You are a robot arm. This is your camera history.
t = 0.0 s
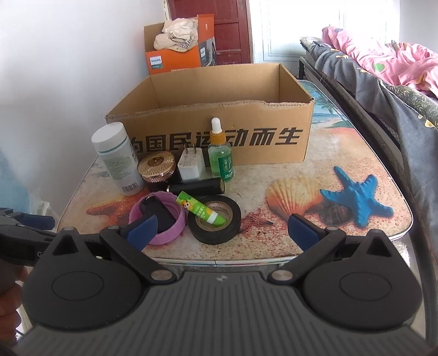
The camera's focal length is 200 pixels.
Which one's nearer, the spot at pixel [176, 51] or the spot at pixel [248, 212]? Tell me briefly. Should be the spot at pixel [248, 212].
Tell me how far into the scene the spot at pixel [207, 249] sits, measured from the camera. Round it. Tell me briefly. 9 inches from the camera.
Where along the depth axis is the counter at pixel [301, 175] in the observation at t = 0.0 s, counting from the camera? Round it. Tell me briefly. About 12 inches.
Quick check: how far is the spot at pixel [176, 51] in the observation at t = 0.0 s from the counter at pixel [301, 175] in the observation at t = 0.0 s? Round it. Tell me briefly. It's about 52 inches.
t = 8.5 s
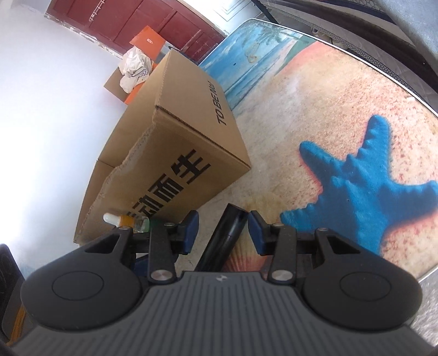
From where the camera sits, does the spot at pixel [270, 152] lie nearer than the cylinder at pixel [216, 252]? no
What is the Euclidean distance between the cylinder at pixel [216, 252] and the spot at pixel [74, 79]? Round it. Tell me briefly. Somewhere around 67 inches.
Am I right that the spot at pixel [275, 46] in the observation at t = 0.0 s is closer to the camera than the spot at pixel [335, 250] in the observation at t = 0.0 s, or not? no
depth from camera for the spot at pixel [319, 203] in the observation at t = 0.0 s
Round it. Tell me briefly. 10 inches.
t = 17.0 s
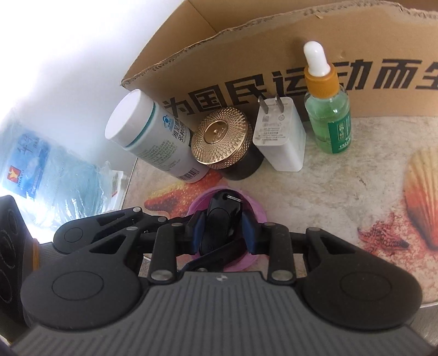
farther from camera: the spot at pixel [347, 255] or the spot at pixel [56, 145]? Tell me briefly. The spot at pixel [56, 145] is deeper.
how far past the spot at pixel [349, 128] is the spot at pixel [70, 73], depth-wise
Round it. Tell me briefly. Approximately 18 inches.
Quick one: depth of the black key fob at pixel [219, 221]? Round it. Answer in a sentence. The camera is 5 inches from the black key fob at pixel [219, 221].
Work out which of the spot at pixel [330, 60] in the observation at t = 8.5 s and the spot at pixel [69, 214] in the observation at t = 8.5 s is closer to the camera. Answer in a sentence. The spot at pixel [330, 60] in the observation at t = 8.5 s sits closer.
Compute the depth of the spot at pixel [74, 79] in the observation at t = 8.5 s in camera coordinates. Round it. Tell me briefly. Close to 46 inches.
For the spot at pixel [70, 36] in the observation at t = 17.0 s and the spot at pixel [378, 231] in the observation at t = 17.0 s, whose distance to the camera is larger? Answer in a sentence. The spot at pixel [70, 36] in the observation at t = 17.0 s, it's more distant.
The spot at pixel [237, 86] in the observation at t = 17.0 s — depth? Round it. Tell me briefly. It's roughly 6 inches from the lens.
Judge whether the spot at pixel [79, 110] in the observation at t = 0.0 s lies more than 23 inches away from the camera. yes
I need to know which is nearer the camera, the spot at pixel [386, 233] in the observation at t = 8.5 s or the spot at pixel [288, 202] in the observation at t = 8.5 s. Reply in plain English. The spot at pixel [386, 233] in the observation at t = 8.5 s, by the look of it.
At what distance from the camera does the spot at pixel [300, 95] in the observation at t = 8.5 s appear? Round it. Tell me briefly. I'd estimate 8 inches.
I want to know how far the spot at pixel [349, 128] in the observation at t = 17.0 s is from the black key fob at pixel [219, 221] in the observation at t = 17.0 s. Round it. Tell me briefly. Around 5 inches, point to point.
